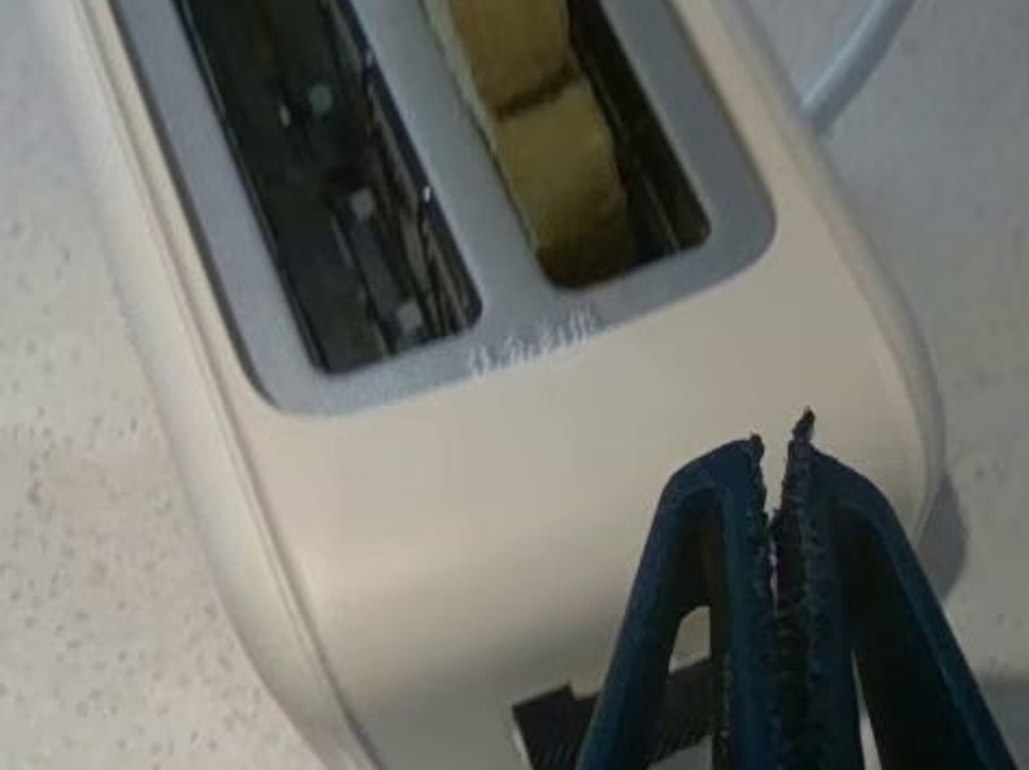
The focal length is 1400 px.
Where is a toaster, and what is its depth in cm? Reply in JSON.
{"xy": [452, 499], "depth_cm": 22.3}
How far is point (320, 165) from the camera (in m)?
0.250
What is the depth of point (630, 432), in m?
0.227
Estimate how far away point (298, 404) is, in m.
0.230
